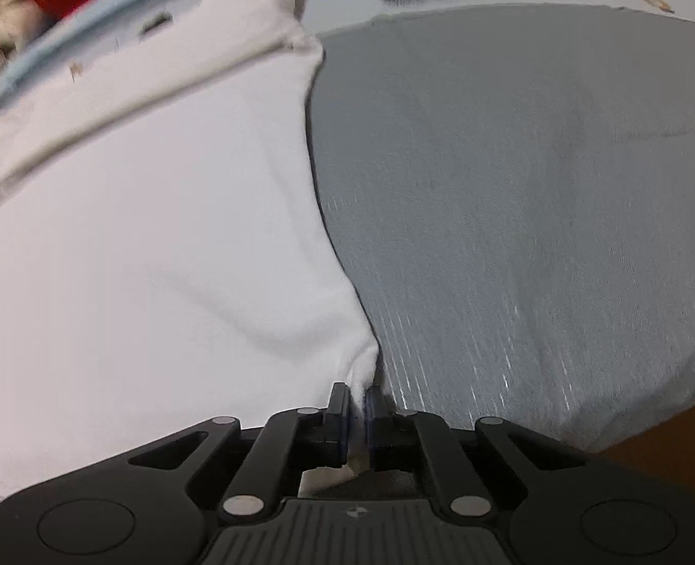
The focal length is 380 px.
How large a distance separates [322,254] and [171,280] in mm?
94

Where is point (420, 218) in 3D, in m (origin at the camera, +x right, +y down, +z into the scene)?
(0.041, -0.036, 0.212)

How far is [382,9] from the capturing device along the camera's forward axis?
31.0 centimetres

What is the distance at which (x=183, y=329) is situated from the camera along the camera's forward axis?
0.665 feet

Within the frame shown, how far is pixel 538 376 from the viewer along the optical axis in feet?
0.549

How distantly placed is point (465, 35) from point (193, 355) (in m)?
0.326

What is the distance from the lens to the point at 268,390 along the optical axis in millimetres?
166

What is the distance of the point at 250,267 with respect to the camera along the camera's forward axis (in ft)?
0.693

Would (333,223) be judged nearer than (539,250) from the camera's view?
No

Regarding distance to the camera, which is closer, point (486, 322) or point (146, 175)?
point (486, 322)

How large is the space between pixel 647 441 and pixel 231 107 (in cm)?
35.4

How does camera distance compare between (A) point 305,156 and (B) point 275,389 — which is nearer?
(B) point 275,389

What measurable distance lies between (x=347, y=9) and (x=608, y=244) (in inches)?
12.78

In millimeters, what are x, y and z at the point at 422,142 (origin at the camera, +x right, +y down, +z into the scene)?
(48, -90, 233)

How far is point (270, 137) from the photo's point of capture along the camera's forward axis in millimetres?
251

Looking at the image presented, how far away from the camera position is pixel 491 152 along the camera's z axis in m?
0.222

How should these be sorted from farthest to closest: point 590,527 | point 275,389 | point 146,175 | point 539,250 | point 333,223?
1. point 146,175
2. point 333,223
3. point 539,250
4. point 275,389
5. point 590,527

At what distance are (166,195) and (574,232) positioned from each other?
264 mm

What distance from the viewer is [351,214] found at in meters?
0.221

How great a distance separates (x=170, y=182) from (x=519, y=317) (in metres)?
0.241

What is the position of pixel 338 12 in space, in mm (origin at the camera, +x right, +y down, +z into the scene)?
(-10, -272, 319)

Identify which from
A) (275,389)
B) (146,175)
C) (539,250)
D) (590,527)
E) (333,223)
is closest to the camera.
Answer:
(590,527)

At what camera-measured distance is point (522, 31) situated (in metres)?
0.271
